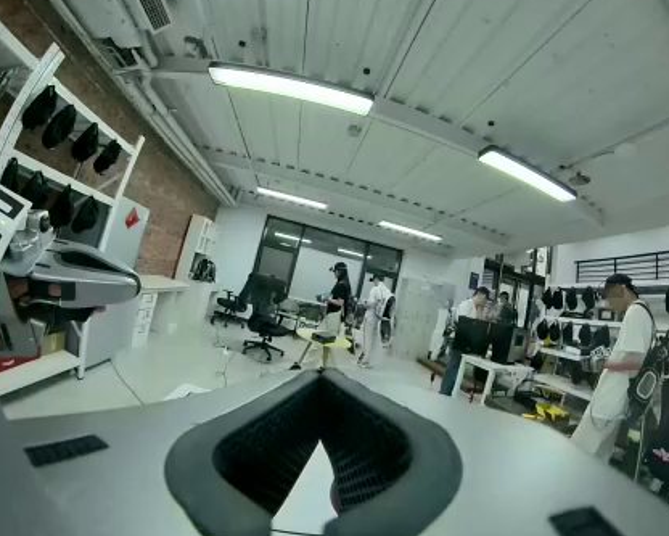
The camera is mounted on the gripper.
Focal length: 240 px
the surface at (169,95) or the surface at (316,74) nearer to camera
surface at (316,74)
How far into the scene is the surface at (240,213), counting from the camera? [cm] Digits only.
508
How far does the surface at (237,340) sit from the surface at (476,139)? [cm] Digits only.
424
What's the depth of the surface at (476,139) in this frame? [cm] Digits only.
195
